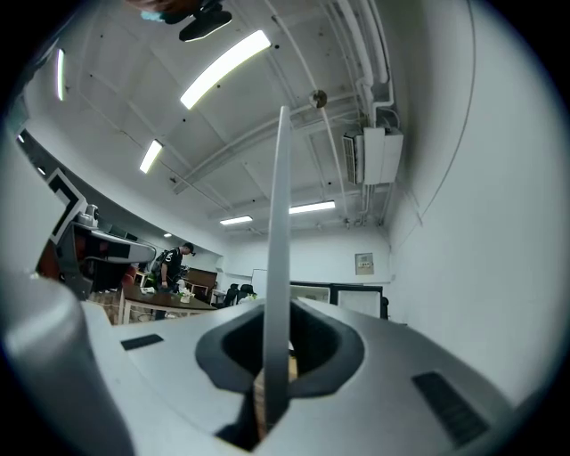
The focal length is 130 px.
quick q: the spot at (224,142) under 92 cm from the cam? nope
